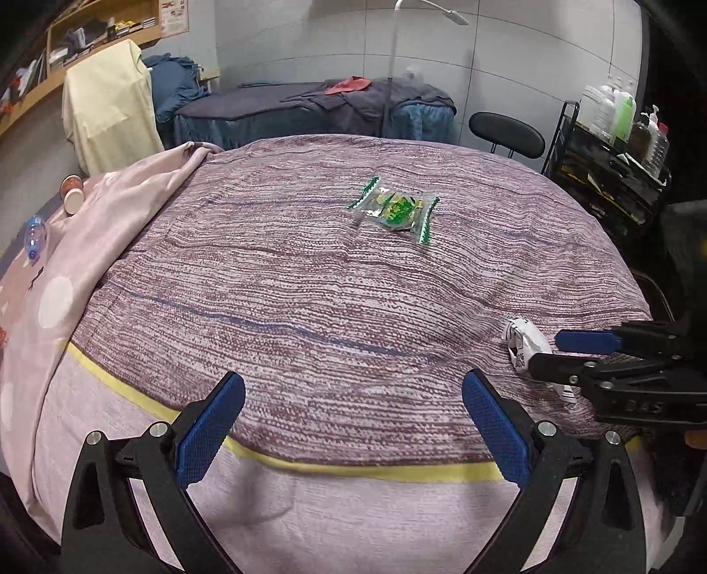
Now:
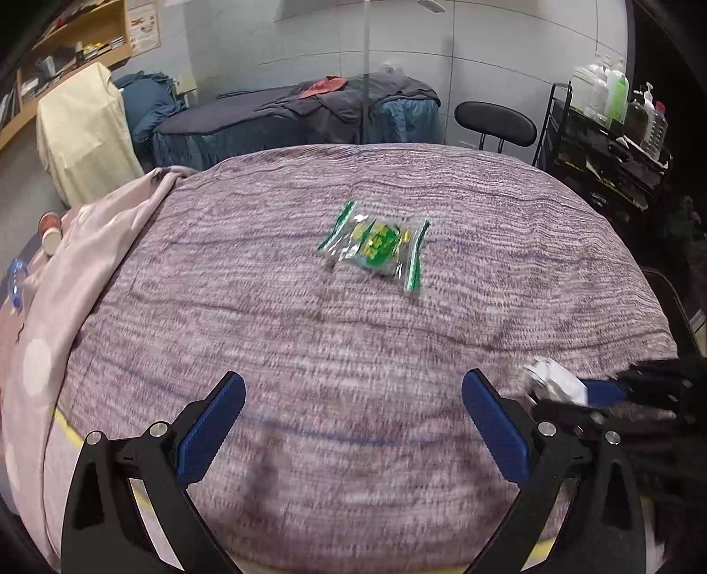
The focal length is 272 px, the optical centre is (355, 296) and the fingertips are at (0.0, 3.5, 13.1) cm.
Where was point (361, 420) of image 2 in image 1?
[379, 333]
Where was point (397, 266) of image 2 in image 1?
[411, 225]
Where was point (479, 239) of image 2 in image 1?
[479, 218]
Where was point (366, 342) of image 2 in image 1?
[385, 277]
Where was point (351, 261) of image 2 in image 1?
[375, 220]
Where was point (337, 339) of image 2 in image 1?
[361, 273]
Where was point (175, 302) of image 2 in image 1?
[212, 246]
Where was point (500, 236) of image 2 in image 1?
[497, 218]
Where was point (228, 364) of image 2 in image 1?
[263, 292]
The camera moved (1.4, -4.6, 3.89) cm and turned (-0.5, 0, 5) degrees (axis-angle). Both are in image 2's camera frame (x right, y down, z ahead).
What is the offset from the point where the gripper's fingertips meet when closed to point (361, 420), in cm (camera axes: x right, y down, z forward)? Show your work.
Same point in image 1: (379, 333)
Lens distortion: too large to triangulate
Depth by eye: about 13.6 cm
Right of the camera: about 0.4 cm
Down from the camera: about 6.7 cm
Offset = (right, down, depth) - fingertips = (0.4, 6.7, 13.6) - (0.0, 3.5, 13.1) = (0.4, 3.2, 0.5) cm
Would closing now pinch that exact spot? no
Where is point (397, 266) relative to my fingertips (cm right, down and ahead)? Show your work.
Same point in image 1: (411, 225)
Lens distortion: small
With the camera's turn undone = (411, 225) rotated by (0.5, 0, -5) degrees = (405, 218)
Parallax in y = 218 - 266 = -48 px
Pixels from centre = 218 - 296 = -78 px
Depth = (focal length * move down - pixels from centre * move ahead) / parallax = (272 * (-4.6) - (-78) * 3.89) / (-48) = (-1251.2 - (-303.42)) / (-48) = -947.78 / (-48) = 19.7 cm
Right of the camera = (x - centre x) * depth / focal length = (397 - 355) * 19.7 / 272 = 3.0 cm
Down from the camera = (y - centre y) * depth / focal length = (266 - 296) * 19.7 / 272 = -2.2 cm
Offset = (right, down, depth) - fingertips = (3.0, -2.2, 19.7) - (0.0, 3.5, 13.1) = (3.0, -5.7, 6.6) cm
Would closing now pinch that exact spot? no
